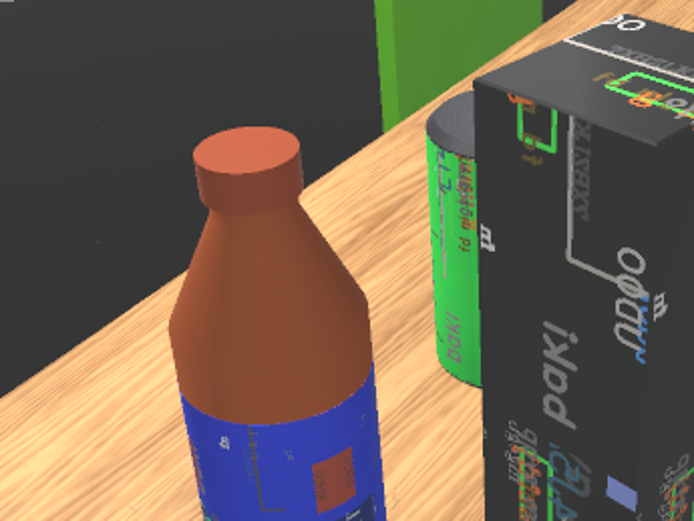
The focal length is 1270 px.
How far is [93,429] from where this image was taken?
1.847ft

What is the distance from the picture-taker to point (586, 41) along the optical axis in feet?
1.251

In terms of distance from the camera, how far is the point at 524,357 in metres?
0.396

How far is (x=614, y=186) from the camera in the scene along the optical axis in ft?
1.105

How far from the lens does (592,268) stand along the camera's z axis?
0.356 m

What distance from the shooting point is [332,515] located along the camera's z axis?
1.310 feet

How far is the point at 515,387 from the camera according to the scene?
15.98 inches

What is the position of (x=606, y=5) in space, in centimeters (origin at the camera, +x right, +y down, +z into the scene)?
(19.8, -19.5, 96.4)

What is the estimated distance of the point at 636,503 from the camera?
0.382 meters

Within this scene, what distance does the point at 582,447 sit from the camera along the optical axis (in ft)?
1.285
